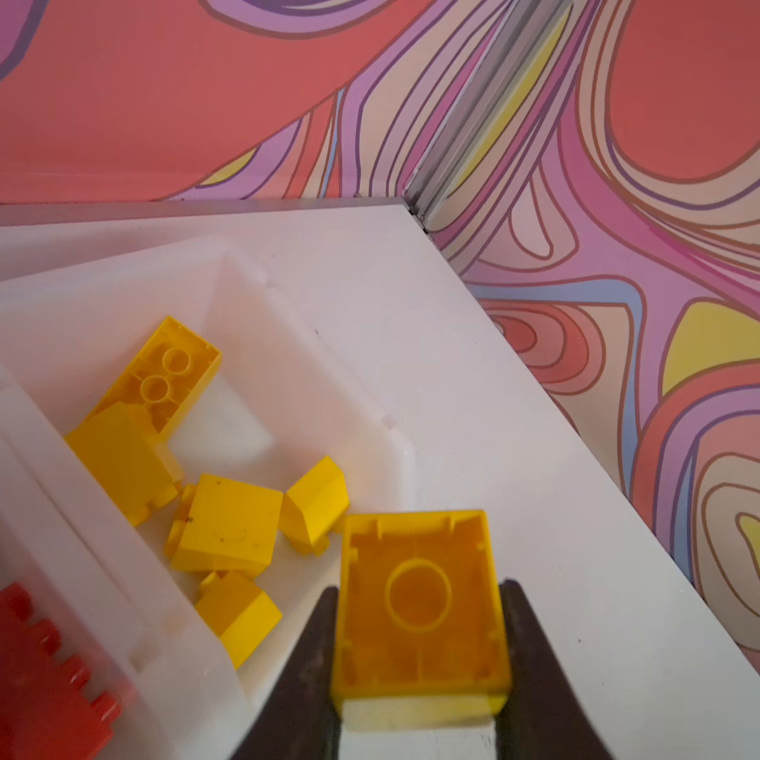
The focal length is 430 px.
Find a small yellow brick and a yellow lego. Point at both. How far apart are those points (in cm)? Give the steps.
Small yellow brick: pixel (229, 529), depth ≈ 18.8 cm
Yellow lego: pixel (115, 441), depth ≈ 17.2 cm
Gap across the image ≈ 5.5 cm
Depth gap = 18.8 - 17.2 = 1.6 cm
Straight-line distance = sqrt(gap across the image^2 + depth gap^2) = sqrt(5.5^2 + 1.6^2) = 5.7 cm
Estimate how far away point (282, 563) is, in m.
0.225
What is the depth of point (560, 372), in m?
0.507
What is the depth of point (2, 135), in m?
0.244
